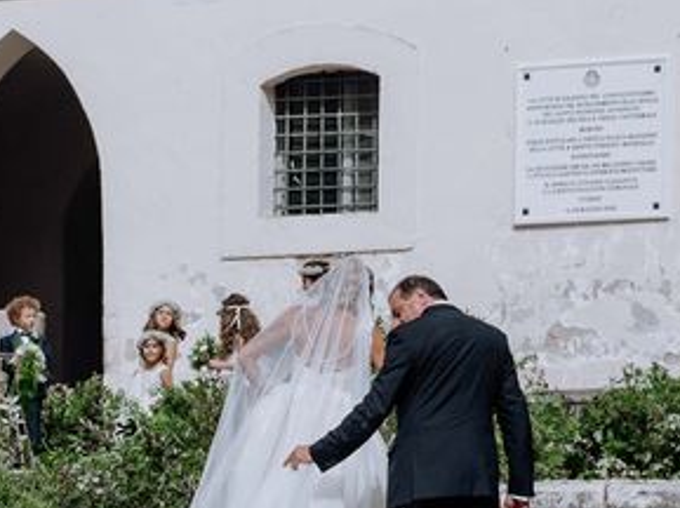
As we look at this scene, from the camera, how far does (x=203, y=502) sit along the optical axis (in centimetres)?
992

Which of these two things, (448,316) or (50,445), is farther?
(50,445)

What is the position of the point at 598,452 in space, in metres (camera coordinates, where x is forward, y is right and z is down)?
(14.98, 1.63, 1.25)

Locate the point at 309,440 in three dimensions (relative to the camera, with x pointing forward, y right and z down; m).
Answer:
(10.04, -0.13, 0.79)

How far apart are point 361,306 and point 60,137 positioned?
43.7ft

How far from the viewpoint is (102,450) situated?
489 inches

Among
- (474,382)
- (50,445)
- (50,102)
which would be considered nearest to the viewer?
(474,382)

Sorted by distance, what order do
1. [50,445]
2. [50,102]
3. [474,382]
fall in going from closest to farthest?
[474,382]
[50,445]
[50,102]

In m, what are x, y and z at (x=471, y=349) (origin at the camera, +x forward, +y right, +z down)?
(9.60, 0.53, 0.38)

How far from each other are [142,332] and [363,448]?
28.0 feet

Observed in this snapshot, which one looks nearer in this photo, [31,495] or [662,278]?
[31,495]

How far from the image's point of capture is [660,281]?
17.2 m

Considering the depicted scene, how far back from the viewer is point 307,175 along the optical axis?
18695 mm

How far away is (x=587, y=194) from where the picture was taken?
57.4 feet

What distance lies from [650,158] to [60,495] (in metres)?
7.46

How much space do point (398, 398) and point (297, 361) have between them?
0.82m

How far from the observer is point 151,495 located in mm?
11287

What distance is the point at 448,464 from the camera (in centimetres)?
939

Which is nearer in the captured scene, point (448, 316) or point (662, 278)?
point (448, 316)

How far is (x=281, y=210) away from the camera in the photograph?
61.4ft

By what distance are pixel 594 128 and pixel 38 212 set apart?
7.49m

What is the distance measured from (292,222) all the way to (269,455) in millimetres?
8394

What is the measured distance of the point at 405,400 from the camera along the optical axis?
31.7ft
